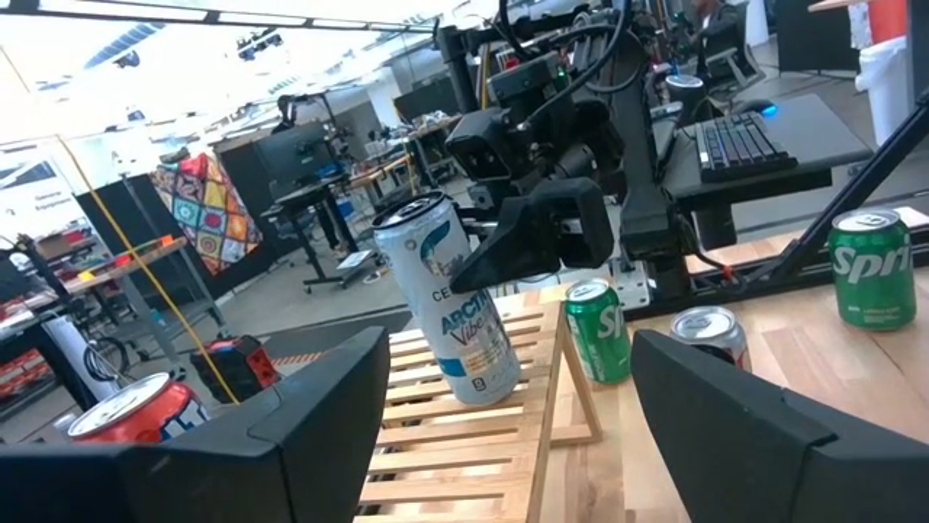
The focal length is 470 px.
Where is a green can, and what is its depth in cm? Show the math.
Pixel: (874, 269)
Endpoints: (867, 207), (876, 331)
Apparent size = √((876 - 867)² + (331 - 207)²) = 124 px
Physical size ≈ 13.2 cm
Distance = focal length × physical size / apparent size = 470 × 13.2 / 124 = 50.0 cm
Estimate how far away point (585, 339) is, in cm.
56.4
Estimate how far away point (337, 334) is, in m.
3.302
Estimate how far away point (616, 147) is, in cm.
43.9
